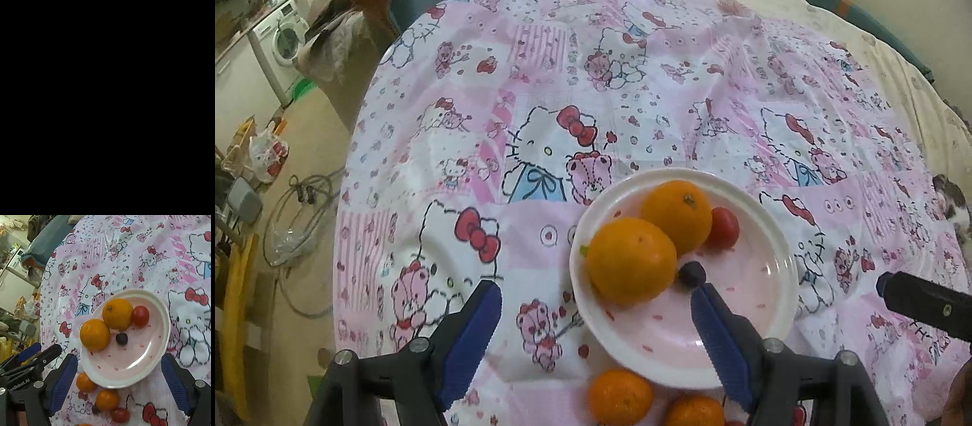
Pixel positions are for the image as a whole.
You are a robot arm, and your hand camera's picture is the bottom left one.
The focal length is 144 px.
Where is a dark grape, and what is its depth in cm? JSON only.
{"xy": [121, 338], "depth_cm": 26.7}
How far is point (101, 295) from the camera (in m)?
0.354
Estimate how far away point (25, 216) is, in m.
2.036
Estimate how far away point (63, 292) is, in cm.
44.7
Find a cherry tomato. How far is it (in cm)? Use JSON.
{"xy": [140, 316], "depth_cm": 25.6}
